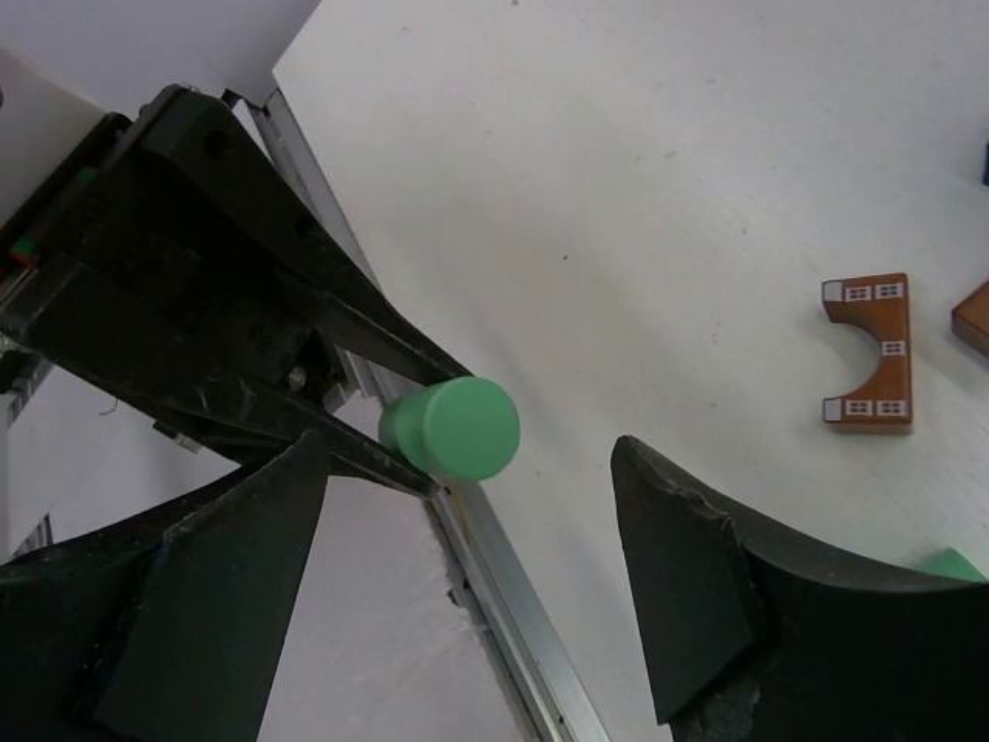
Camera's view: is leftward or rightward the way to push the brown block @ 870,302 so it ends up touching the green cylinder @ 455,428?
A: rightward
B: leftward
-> B: leftward
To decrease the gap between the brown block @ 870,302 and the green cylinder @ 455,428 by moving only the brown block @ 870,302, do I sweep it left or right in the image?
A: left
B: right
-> A: left
